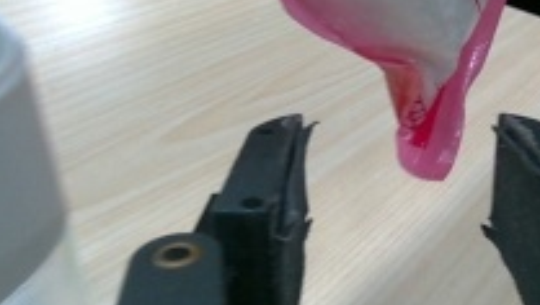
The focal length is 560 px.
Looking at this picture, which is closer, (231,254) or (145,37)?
(231,254)

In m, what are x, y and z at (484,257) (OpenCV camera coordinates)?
(0.077, 0.038, 0.196)

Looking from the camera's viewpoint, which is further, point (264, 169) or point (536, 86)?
point (536, 86)

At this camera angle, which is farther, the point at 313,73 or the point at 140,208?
the point at 313,73

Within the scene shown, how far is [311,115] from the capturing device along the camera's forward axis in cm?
26.7

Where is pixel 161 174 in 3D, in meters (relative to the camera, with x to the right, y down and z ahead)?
(-0.042, 0.008, 0.233)

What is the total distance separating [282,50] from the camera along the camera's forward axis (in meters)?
0.317

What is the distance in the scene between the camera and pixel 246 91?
11.10 inches

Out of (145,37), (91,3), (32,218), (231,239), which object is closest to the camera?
(231,239)

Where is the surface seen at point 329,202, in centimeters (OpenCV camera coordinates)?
(2.4, 1.9, 21.9)

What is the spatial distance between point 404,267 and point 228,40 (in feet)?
0.605

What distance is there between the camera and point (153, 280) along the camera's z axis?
0.066m

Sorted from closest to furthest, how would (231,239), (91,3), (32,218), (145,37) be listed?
(231,239)
(32,218)
(145,37)
(91,3)

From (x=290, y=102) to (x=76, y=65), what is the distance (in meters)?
0.114

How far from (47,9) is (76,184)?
175 mm

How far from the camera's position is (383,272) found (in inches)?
7.53

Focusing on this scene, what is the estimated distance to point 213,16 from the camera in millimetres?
354

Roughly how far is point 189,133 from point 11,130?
0.161 meters

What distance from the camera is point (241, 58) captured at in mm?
309

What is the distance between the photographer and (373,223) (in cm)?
21.0

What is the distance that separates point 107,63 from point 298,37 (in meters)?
0.106

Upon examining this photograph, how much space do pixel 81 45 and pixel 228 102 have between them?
0.100 m

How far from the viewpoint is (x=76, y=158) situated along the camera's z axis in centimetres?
24.1
